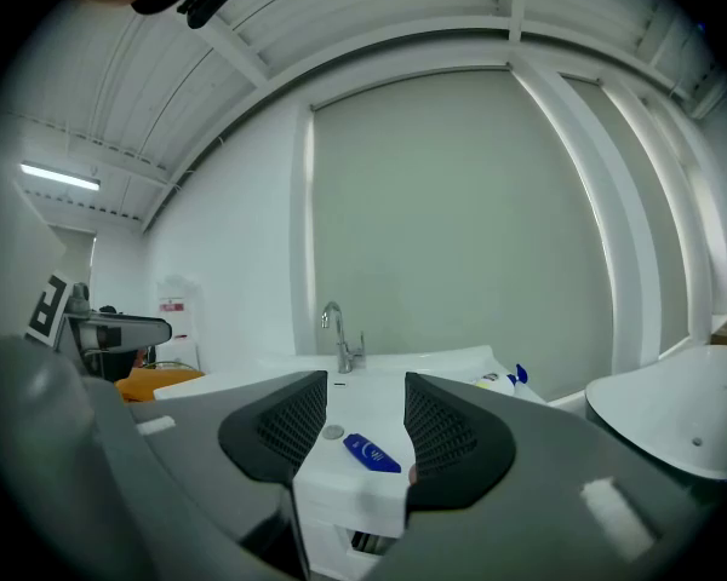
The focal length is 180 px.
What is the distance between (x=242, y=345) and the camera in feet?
2.889

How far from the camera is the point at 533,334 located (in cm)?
58.8

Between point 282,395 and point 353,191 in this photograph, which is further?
point 353,191

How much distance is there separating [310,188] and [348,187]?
0.797 feet

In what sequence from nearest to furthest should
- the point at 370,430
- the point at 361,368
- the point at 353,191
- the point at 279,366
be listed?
the point at 370,430, the point at 361,368, the point at 279,366, the point at 353,191

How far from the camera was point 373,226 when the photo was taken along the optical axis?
0.836m

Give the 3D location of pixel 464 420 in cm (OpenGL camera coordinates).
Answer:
(3.5, -4.5, -5.1)

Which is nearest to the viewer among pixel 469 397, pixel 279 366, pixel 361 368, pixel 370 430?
pixel 469 397

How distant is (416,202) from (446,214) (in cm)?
15.0

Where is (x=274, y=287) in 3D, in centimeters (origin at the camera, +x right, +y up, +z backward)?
(-41.6, 1.3, -81.0)

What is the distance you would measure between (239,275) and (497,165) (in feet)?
4.780

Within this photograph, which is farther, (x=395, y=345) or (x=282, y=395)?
(x=395, y=345)

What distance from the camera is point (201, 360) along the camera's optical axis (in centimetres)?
106.7

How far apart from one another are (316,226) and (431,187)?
0.616m

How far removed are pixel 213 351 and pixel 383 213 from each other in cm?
134.6

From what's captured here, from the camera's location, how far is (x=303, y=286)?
2.833 ft

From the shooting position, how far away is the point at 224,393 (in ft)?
0.187

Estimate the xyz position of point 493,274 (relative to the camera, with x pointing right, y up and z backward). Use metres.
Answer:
(0.535, 0.065, -0.658)

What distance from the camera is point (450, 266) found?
2.359ft

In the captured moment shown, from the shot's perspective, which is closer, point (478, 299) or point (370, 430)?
point (370, 430)

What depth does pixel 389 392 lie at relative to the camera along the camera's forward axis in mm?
516

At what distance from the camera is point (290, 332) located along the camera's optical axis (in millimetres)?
767

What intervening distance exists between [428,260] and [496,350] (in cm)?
47.4
